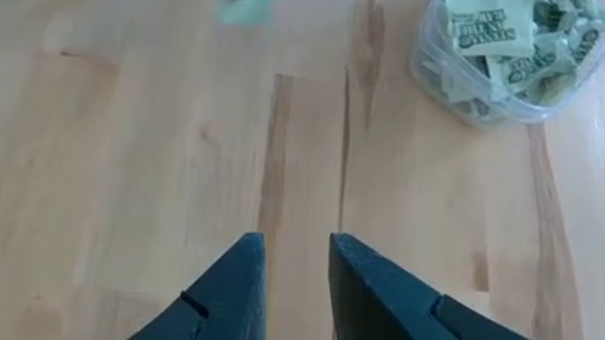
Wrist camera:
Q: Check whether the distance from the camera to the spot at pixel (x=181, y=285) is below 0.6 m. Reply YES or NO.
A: YES
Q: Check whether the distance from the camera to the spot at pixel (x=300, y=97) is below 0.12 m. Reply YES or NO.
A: NO
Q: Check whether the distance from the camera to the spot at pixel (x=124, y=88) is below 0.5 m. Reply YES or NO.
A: YES
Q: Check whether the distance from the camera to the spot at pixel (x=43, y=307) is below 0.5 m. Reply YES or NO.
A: YES
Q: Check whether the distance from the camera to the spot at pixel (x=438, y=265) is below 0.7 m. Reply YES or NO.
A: YES
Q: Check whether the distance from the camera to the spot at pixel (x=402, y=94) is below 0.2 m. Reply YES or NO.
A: NO
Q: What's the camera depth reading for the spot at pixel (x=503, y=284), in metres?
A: The estimated depth of the spot at pixel (x=503, y=284) from the camera is 0.284 m.
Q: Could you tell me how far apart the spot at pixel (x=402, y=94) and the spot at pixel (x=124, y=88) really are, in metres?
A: The actual distance between the spot at pixel (x=402, y=94) and the spot at pixel (x=124, y=88) is close to 0.162 m.
